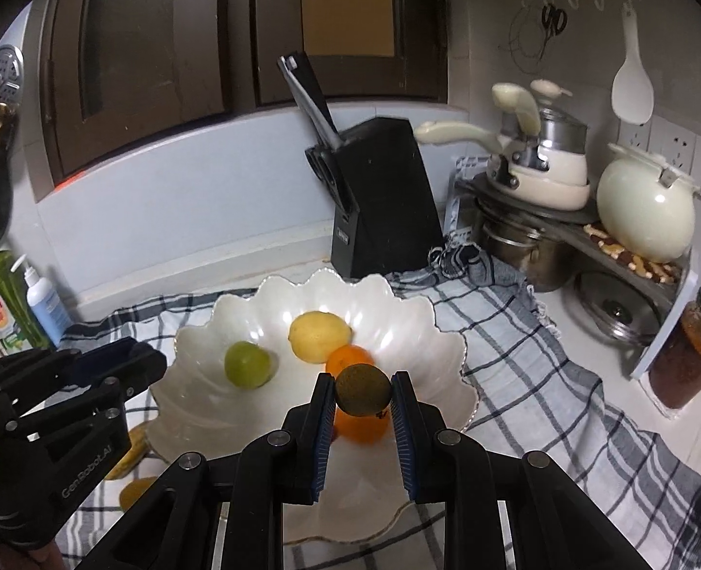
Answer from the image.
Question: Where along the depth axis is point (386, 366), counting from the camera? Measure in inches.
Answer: 11.9 in

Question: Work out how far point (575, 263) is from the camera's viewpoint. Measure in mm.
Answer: 382 mm

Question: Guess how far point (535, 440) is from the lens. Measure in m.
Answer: 0.218 m

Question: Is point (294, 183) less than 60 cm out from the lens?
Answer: Yes

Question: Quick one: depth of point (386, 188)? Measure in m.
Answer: 0.365 m

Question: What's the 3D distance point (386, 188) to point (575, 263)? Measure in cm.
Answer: 32.6 cm

